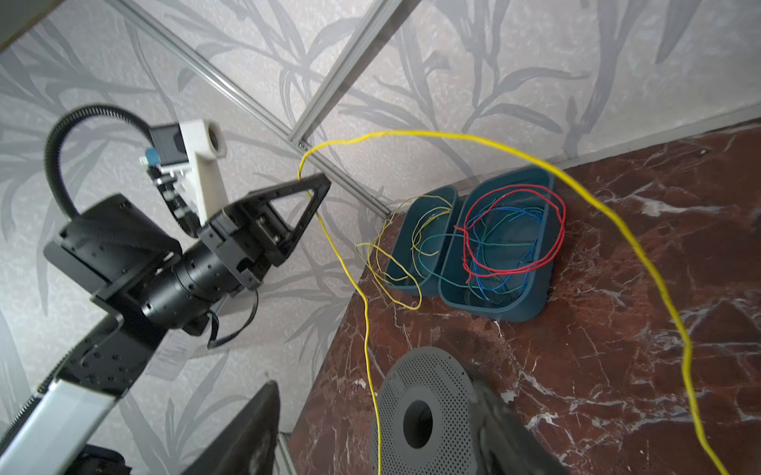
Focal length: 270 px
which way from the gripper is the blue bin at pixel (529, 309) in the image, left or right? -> right
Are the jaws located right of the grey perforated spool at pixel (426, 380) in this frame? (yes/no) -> No.
